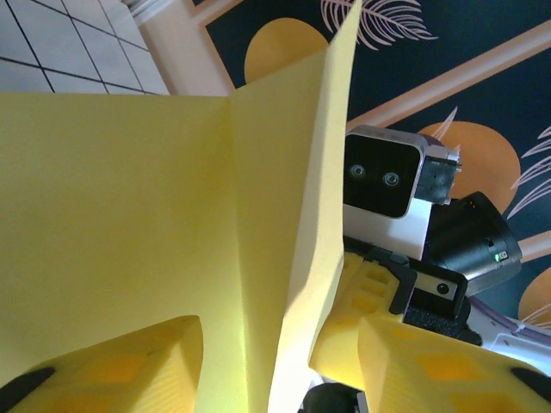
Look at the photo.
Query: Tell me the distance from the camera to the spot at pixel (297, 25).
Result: In this image, the depth of the spot at pixel (297, 25) is roughly 664 mm.
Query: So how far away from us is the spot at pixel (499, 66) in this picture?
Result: The range from the camera to the spot at pixel (499, 66) is 597 mm.
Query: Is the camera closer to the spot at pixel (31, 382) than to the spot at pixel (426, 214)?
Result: yes
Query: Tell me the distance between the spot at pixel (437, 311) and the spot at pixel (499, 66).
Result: In the real scene, the spot at pixel (437, 311) and the spot at pixel (499, 66) are separated by 601 mm, point to point.
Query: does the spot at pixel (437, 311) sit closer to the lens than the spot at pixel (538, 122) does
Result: yes
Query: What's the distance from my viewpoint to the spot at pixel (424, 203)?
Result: From the viewpoint of this photo, the spot at pixel (424, 203) is 180 mm away.
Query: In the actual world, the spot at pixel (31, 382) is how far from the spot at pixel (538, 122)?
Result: The distance separating the spot at pixel (31, 382) and the spot at pixel (538, 122) is roughly 763 mm.
